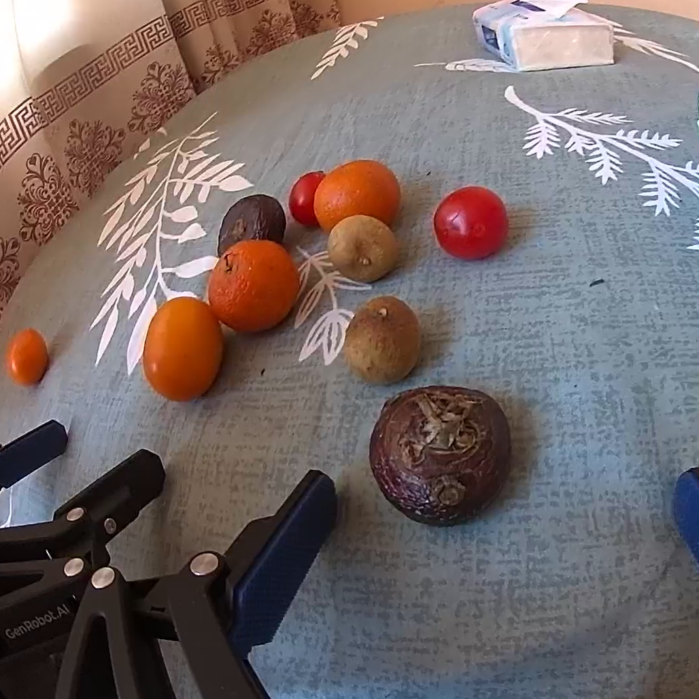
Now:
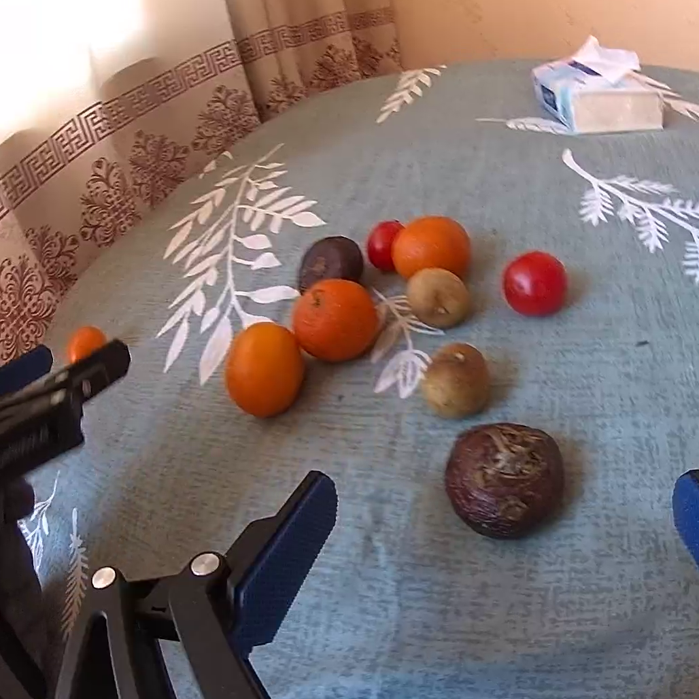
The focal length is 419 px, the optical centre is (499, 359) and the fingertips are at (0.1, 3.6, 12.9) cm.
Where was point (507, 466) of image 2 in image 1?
[438, 439]
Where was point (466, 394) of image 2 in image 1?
[392, 354]
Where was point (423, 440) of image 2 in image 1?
[351, 412]
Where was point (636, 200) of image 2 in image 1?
[586, 132]
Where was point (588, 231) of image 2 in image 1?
[532, 165]
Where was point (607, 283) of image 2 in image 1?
[555, 219]
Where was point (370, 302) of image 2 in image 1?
[290, 262]
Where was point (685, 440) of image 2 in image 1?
[653, 395]
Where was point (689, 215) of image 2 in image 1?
[645, 146]
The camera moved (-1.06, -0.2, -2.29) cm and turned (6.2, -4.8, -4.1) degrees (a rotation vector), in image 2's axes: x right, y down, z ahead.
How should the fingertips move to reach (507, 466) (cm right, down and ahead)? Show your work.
Same point in image 1: (438, 439)
Lens distortion: small
Corrected for the turn = (438, 439) rotated by (-6.2, 4.8, 4.1) degrees = (465, 483)
Shift in x = 465 - 507 = -42 px
Pixels from centre = 465 - 499 = -34 px
Depth = (focal length * move right - pixels from centre * move ahead) / shift = (419 * (-1.06) - (-34) * (-2.29)) / (-42) = (-444.14 - 77.86) / (-42) = -522 / (-42) = 12.4 cm
Right of the camera = (x - centre x) * depth / focal length = (507 - 499) * 12.4 / 419 = 0.2 cm
Down from the camera = (y - centre y) * depth / focal length = (466 - 359) * 12.4 / 419 = 3.2 cm
From the fingertips = (right, down, depth) - fingertips = (0.2, 3.2, 12.4) - (0.1, 3.6, 12.9) = (0.1, -0.4, -0.5) cm
Between the fingers? yes
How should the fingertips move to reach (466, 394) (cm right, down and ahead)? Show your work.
Same point in image 1: (392, 354)
Lens distortion: small
Corrected for the turn = (392, 354) rotated by (-6.2, 4.8, 4.1) degrees = (427, 393)
Shift in x = 427 - 466 = -39 px
Pixels from centre = 427 - 499 = -72 px
Depth = (focal length * move right - pixels from centre * move ahead) / shift = (419 * (-1.06) - (-72) * (-2.29)) / (-39) = (-444.14 - 164.88) / (-39) = -609.02 / (-39) = 15.6 cm
Right of the camera = (x - centre x) * depth / focal length = (466 - 499) * 15.6 / 419 = -1.2 cm
Down from the camera = (y - centre y) * depth / focal length = (394 - 359) * 15.6 / 419 = 1.3 cm
From the fingertips = (right, down, depth) - fingertips = (-1.2, 1.3, 15.6) - (0.1, 3.6, 12.9) = (-1.3, -2.3, 2.7) cm
Between the fingers? no
